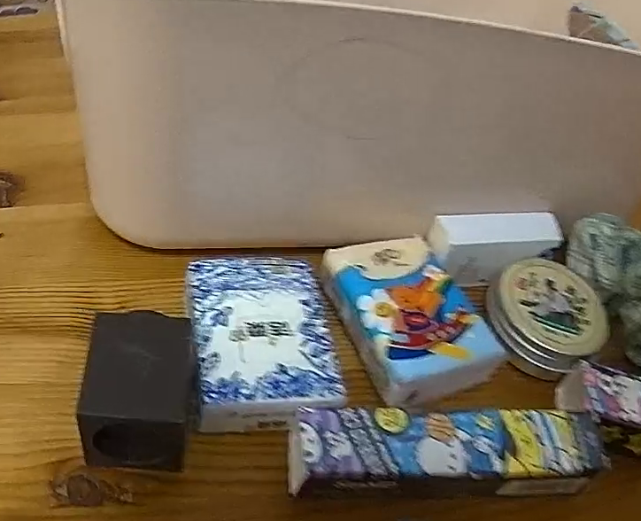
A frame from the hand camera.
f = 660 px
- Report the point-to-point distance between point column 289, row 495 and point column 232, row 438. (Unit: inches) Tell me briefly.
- The distance from point column 289, row 495 to point column 232, row 438 is 1.1 inches.
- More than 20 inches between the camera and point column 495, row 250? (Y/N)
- N
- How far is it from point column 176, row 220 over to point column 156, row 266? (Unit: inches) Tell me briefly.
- The straight-line distance between point column 176, row 220 and point column 156, row 266 is 1.1 inches.
